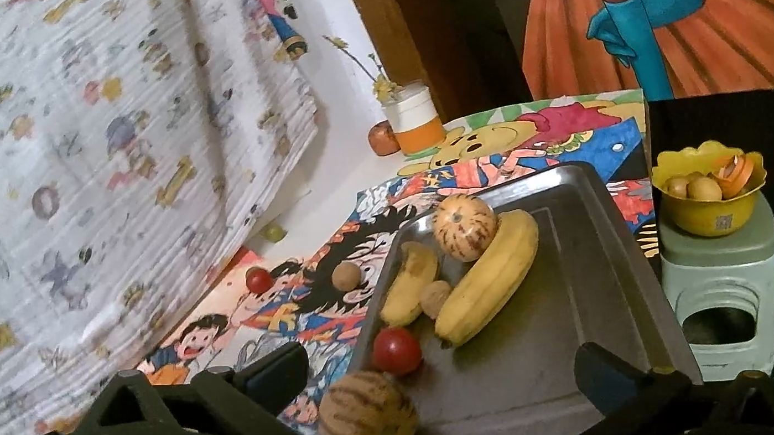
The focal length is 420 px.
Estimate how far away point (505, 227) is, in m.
0.297
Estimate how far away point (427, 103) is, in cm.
62.9
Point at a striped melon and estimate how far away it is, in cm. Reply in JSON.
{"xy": [367, 418], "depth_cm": 18.5}
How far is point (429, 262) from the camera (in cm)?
32.8
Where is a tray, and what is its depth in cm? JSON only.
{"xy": [499, 395], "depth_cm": 21.6}
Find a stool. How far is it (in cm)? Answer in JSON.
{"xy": [733, 270], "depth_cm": 56.2}
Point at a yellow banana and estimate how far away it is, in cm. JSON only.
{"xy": [484, 290], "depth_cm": 25.6}
